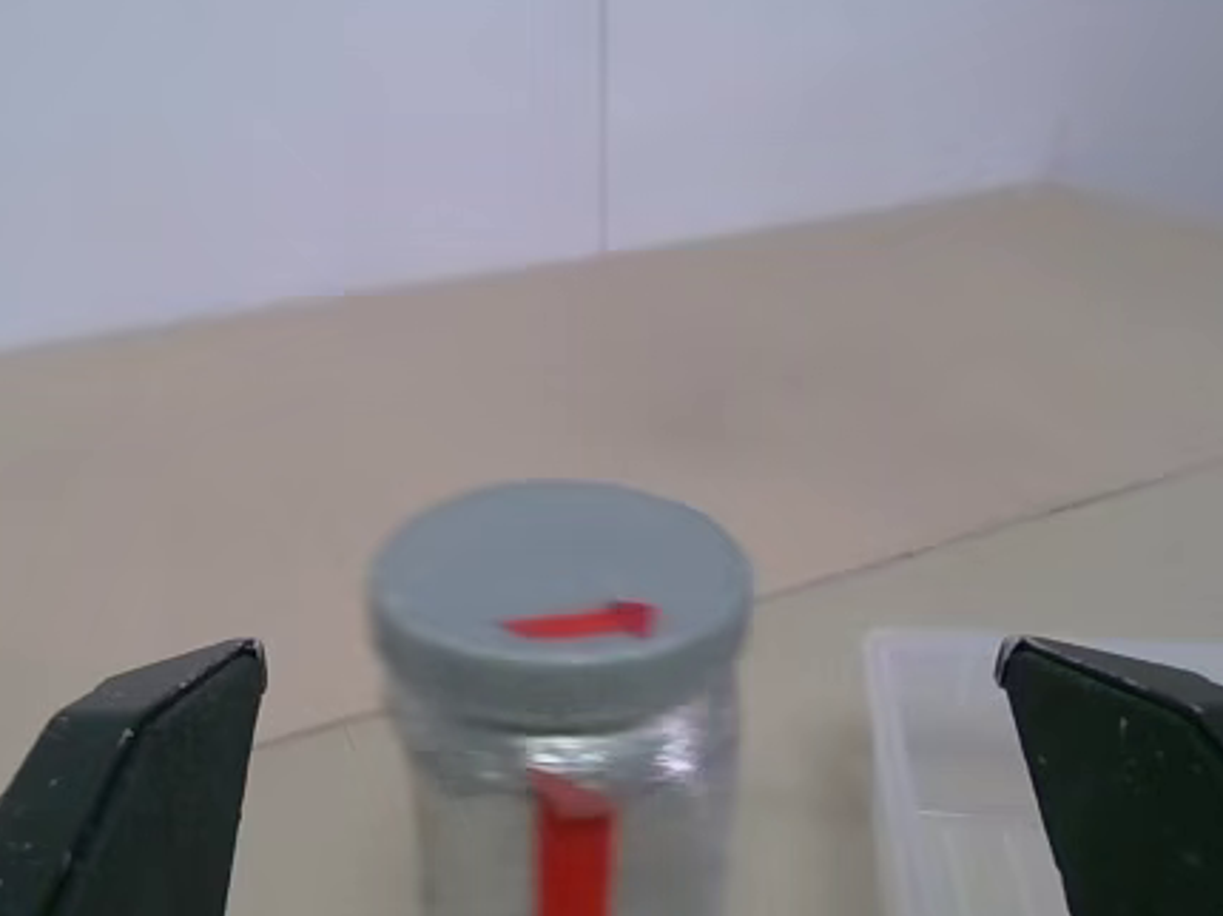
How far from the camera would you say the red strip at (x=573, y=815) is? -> around 144 millimetres
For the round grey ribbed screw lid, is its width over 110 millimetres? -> no
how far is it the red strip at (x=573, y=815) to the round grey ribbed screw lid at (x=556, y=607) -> around 27 millimetres
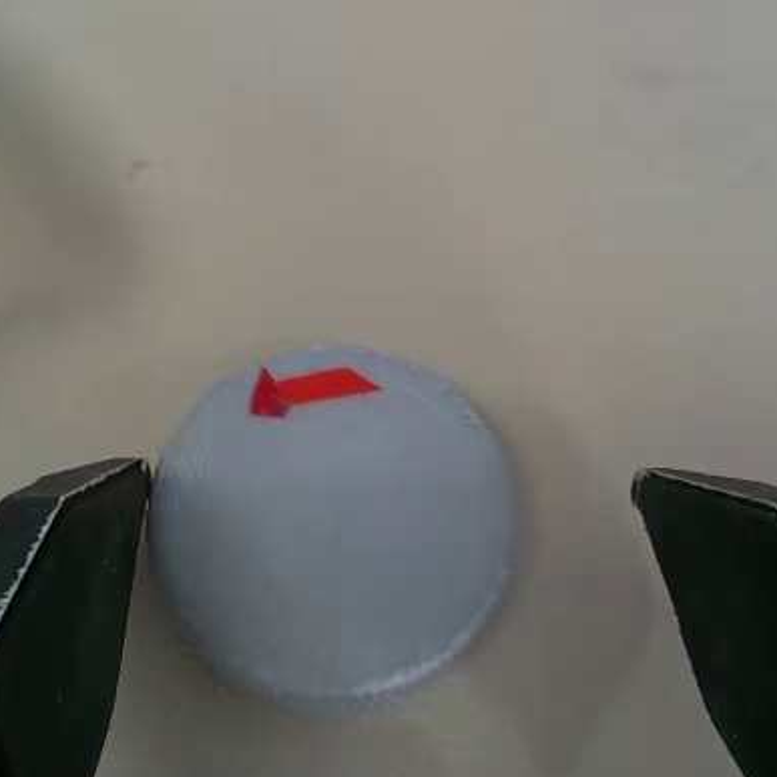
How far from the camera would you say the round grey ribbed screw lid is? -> around 95 millimetres
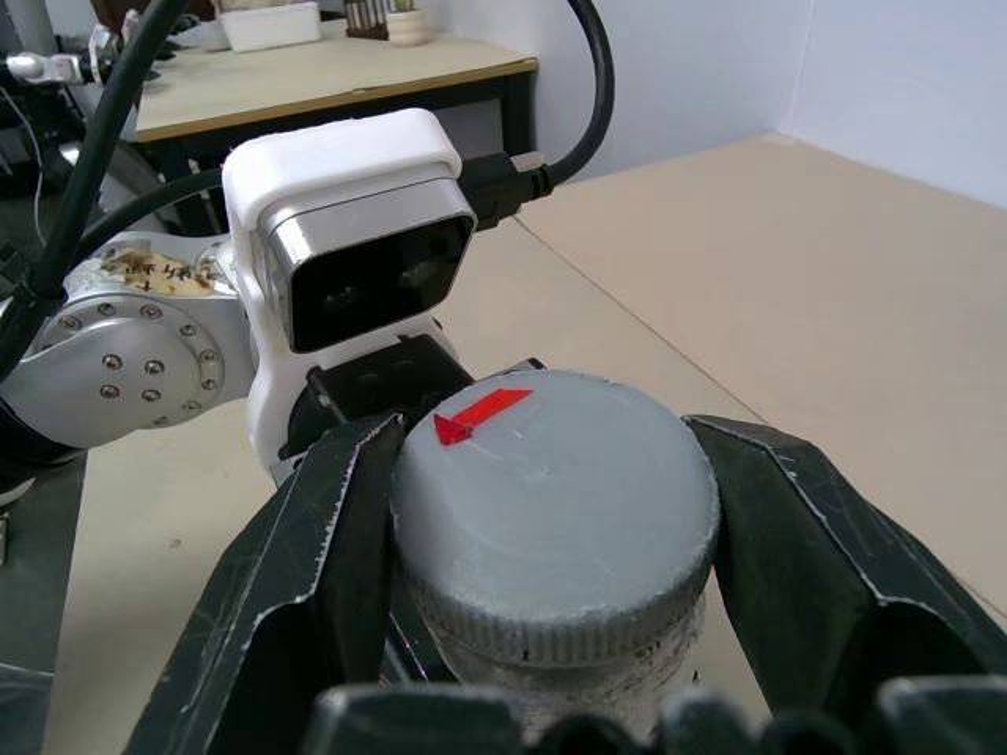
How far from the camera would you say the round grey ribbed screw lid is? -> around 81 millimetres
